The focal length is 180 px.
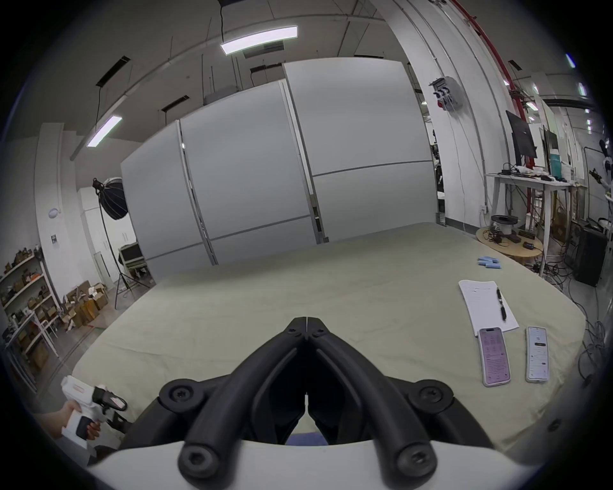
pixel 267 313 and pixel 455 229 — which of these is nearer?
pixel 267 313

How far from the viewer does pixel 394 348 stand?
34.0 cm

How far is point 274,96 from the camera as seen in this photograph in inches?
45.30

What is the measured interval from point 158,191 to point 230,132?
35.89 inches

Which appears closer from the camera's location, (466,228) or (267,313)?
(267,313)

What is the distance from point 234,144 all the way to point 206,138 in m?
0.282

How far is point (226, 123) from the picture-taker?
1.206m

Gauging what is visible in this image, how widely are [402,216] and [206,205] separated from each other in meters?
1.743

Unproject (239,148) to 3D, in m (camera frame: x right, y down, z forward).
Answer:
(-0.547, -0.794, 1.282)

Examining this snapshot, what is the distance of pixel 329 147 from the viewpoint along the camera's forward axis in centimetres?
129.3

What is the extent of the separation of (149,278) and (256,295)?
3802mm

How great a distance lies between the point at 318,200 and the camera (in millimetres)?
1424

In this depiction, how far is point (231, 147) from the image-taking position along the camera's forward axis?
127.6cm

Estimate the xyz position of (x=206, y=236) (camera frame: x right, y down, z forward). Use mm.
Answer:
(-908, -82, 1499)

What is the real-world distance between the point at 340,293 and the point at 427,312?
289mm

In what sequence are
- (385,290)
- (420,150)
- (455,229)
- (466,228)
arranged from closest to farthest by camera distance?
(385,290) → (420,150) → (466,228) → (455,229)

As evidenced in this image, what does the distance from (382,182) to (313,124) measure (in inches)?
29.26

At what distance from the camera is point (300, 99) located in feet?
3.793

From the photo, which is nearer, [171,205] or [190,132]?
[190,132]

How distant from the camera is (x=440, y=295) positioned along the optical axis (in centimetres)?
43.7

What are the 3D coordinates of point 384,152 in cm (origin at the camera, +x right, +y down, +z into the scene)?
(65.7, -77.8, 130.5)

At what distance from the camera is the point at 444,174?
6.022ft

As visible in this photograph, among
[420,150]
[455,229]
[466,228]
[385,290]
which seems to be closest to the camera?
[385,290]
